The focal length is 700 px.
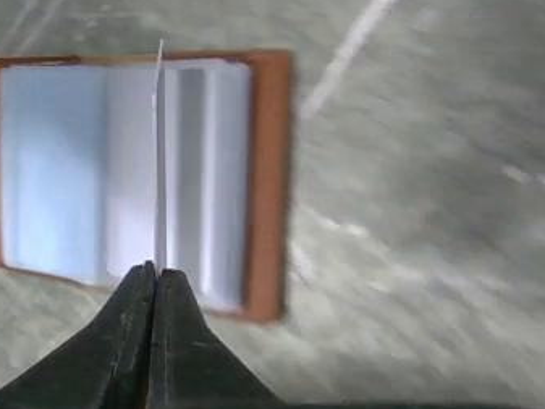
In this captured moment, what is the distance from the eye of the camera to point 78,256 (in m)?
0.30

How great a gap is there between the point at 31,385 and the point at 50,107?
0.24 meters

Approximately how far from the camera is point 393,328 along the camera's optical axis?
25.3 centimetres

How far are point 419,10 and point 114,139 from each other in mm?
130

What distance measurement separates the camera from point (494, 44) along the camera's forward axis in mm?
228

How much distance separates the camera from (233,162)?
0.27m

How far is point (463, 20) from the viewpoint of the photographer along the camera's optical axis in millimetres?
232

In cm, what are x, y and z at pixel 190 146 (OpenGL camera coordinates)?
(-3.3, 2.3, -27.0)

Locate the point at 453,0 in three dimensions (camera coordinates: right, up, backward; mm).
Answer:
(57, 65, -232)

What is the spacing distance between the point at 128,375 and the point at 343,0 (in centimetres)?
19.2

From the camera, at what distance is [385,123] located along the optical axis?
0.810 feet

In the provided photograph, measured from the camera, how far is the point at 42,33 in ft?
1.05

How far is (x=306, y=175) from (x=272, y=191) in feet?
0.05

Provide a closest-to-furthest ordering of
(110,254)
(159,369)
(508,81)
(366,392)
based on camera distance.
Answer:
(159,369), (508,81), (366,392), (110,254)

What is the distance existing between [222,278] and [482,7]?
129mm

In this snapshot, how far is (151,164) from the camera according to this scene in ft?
0.92

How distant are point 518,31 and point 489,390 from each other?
0.377 ft

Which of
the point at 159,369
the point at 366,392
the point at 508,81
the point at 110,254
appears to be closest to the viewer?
the point at 159,369

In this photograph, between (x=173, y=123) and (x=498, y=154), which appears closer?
(x=498, y=154)

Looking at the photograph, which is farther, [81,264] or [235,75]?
[81,264]

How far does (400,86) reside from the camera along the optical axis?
244 mm

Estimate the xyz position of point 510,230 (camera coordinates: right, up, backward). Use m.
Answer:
(0.074, -0.008, -0.232)
